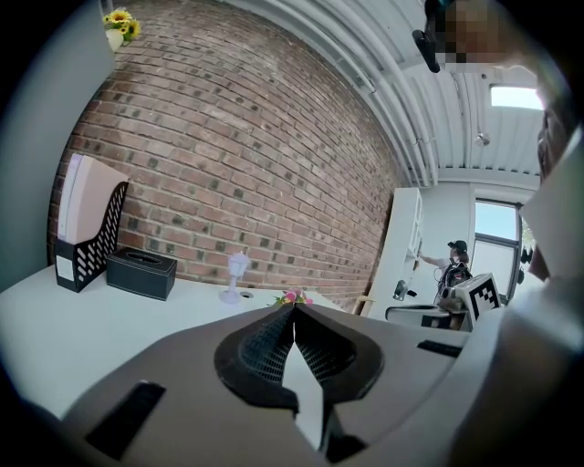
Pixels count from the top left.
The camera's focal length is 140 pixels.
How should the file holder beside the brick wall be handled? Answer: It should be gripped firmly by its sides and kept upright so that its contents do not fall out.
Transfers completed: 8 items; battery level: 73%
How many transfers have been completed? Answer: A total of 8 items have been transferred.
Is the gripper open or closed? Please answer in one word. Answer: Open
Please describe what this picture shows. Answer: The picture shows a wide-angle view past a dark gripper towards a pale surface against a brick wall, holding a file holder, a dark box and a small pale purple object, with a person wearing a cap in the background.
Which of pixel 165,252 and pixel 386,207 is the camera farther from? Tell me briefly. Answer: Pixel 386,207 sits farther back.
